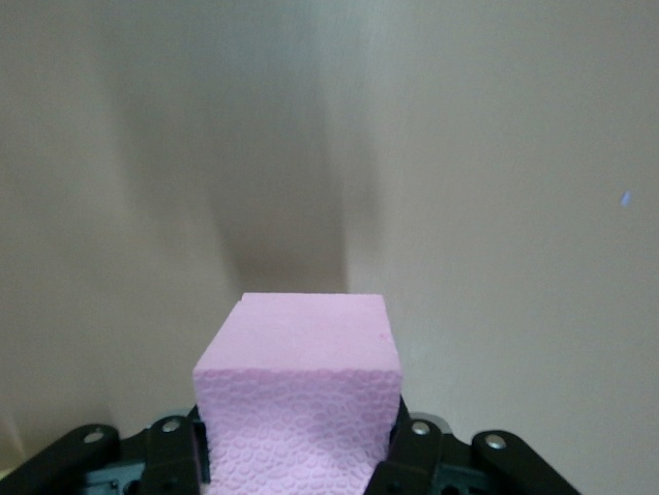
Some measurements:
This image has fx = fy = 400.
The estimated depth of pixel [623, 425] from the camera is 257mm.
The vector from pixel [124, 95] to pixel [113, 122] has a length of 17mm.
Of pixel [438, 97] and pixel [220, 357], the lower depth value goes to pixel [220, 357].
